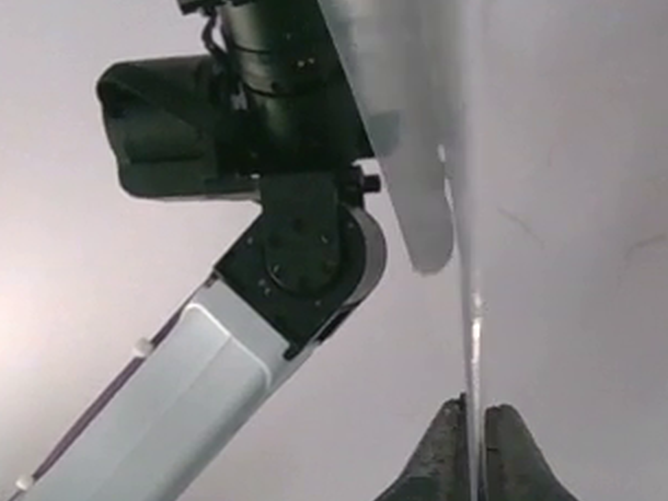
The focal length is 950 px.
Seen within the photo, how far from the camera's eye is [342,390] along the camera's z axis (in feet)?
2.57

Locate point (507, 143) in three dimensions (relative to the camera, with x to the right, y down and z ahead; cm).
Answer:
(13.0, -8.0, 70.0)

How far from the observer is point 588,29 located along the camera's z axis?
66.5 centimetres

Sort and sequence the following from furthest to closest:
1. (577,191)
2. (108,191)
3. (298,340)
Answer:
(108,191) > (577,191) > (298,340)

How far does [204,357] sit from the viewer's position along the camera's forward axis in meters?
0.46

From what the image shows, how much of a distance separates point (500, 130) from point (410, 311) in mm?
161

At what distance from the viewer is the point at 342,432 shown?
0.80m

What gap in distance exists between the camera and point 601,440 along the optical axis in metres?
0.74

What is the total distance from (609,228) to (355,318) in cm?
21.4

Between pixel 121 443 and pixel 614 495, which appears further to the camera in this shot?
pixel 614 495

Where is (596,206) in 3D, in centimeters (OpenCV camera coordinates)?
(19.8, -3.3, 69.5)

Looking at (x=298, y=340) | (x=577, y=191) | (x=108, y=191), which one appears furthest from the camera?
(x=108, y=191)

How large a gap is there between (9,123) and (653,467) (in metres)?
0.58

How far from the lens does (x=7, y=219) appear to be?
82.0 cm

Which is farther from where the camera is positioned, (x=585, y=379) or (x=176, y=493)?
(x=585, y=379)

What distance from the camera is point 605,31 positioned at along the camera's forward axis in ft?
2.17

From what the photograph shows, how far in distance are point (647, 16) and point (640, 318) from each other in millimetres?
226

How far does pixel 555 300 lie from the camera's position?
722mm

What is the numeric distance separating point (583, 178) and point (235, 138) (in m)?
0.32

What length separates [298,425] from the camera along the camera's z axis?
31.63 inches

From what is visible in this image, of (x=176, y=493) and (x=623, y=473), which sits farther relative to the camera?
(x=623, y=473)

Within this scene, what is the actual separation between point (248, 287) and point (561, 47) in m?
0.34

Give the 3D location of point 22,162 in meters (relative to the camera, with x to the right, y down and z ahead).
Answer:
(-0.241, -0.068, 0.804)
